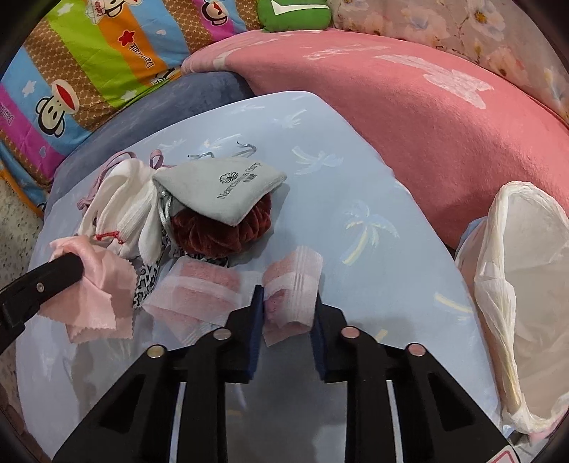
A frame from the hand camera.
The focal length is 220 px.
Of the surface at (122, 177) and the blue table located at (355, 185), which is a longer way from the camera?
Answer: The blue table located at (355, 185)
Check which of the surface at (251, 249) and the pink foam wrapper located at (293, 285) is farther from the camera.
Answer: The surface at (251, 249)
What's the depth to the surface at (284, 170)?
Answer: 0.187 m
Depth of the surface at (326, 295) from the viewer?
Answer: 0.124 m
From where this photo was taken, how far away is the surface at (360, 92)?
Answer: 0.267 m
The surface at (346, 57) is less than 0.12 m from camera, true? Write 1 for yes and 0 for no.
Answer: 0
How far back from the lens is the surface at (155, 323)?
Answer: 0.126 m
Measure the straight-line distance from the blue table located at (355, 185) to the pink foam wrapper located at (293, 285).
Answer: 0.106 m
